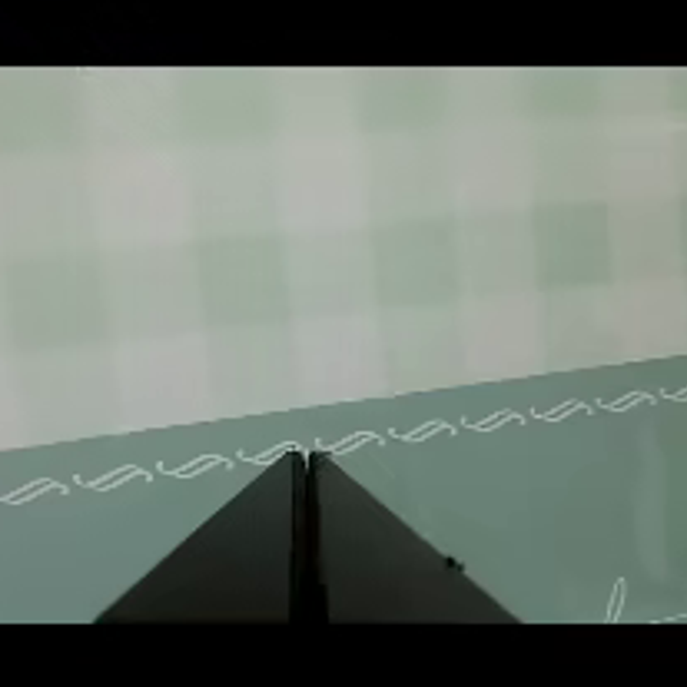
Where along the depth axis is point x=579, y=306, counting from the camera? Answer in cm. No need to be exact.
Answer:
Its depth is about 38 centimeters.
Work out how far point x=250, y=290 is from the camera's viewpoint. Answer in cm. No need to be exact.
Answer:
Depth: 34 centimeters.
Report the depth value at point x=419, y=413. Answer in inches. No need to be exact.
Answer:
14 inches from the camera.
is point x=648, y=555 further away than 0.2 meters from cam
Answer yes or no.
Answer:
yes
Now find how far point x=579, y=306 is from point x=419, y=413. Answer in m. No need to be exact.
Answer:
Straight line: 0.09 meters.
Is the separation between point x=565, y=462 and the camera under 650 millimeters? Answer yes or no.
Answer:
yes
